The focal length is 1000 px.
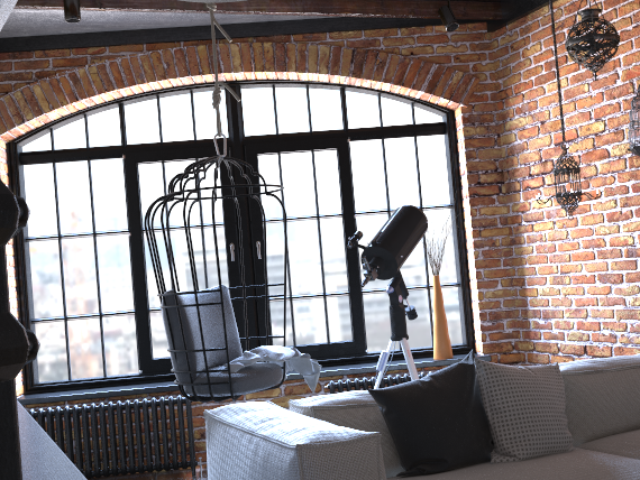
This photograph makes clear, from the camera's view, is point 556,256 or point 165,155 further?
point 165,155

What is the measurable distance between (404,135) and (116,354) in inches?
1500

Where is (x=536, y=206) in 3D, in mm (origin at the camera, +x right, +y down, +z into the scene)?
(1314, -201, 6019)

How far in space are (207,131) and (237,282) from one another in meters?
38.2

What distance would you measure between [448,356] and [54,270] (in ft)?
126

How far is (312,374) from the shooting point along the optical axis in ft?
16.6

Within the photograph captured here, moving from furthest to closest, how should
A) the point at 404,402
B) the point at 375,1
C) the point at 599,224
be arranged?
the point at 375,1
the point at 599,224
the point at 404,402

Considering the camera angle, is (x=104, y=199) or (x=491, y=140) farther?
(x=104, y=199)

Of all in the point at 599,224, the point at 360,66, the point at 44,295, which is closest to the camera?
the point at 599,224

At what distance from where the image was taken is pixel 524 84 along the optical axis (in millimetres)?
6045

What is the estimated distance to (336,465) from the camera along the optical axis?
2775 millimetres

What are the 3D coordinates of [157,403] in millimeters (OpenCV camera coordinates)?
(-960, 967, 5927)

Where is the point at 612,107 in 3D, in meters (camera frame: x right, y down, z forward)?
(1.56, -0.71, 5.28)

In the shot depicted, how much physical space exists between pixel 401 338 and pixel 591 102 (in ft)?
5.47

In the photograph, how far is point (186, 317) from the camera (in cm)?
470

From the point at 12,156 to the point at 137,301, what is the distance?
1.21 m

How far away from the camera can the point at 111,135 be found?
1714 inches

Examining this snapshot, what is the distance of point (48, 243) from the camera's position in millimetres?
42720

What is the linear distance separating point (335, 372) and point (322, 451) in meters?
3.39

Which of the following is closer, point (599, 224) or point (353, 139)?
point (599, 224)

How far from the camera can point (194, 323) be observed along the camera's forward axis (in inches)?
187

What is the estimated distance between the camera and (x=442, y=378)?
3.61 m

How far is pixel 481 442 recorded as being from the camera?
3532 mm
